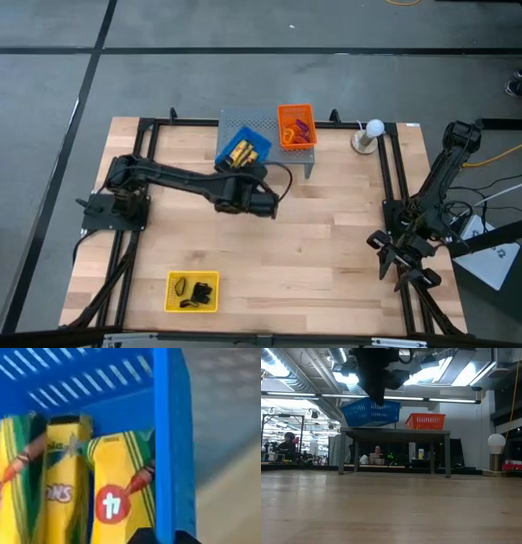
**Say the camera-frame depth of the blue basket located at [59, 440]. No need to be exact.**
Roughly 181 mm.

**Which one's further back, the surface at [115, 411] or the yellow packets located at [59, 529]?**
That's the surface at [115, 411].

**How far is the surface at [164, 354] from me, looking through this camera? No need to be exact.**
Looks like 120 mm.

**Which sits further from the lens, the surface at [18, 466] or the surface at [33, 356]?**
The surface at [33, 356], I'd say.

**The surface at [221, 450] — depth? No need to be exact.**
183 mm, roughly.

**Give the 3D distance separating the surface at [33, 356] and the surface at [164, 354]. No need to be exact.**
That's roughly 98 mm.

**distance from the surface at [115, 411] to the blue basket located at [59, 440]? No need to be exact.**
Estimated: 39 mm.

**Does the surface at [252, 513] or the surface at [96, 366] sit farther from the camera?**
I'd go with the surface at [252, 513].

